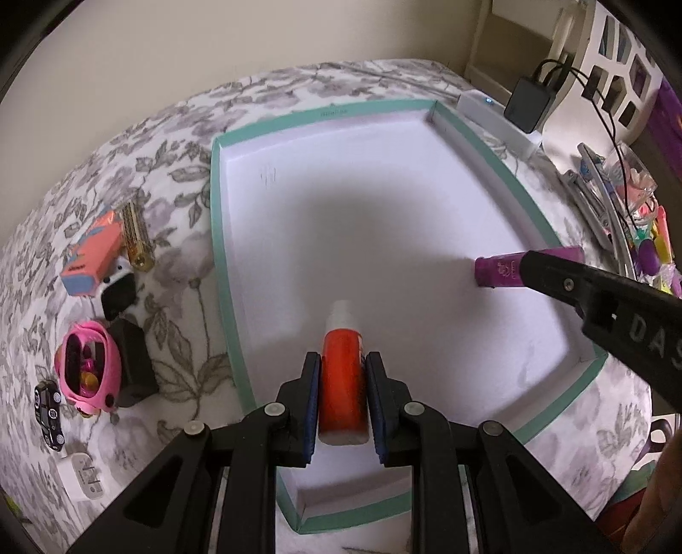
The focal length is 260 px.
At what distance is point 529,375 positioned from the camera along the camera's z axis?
0.14m

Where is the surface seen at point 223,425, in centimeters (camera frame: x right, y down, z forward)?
(-7.0, 7.9, 13.2)

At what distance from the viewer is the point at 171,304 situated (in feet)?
0.53

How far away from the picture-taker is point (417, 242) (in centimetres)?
17.3

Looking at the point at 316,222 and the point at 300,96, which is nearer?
the point at 316,222

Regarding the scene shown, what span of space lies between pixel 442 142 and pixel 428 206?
0.10 metres

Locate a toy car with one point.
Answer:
(49, 409)

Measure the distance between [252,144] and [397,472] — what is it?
10.94 inches

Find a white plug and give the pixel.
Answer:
(83, 477)

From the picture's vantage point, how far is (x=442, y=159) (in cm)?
20.8

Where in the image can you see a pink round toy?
(88,367)

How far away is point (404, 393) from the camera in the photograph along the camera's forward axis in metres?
0.09

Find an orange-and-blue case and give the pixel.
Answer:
[90,256]

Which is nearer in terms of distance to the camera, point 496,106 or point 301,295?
point 301,295

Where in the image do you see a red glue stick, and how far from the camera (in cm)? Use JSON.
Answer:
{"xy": [343, 379], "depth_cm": 10.5}

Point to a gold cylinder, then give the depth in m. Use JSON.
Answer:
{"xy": [137, 235], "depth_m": 0.163}

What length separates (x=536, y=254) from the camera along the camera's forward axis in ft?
0.33

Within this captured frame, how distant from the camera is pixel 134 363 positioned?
0.12 m

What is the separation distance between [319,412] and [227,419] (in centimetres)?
7.5

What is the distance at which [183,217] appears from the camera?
0.19 m

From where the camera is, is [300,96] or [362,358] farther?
[300,96]

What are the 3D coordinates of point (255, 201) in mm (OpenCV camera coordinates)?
(-66, -72, 189)

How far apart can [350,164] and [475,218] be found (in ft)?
0.37
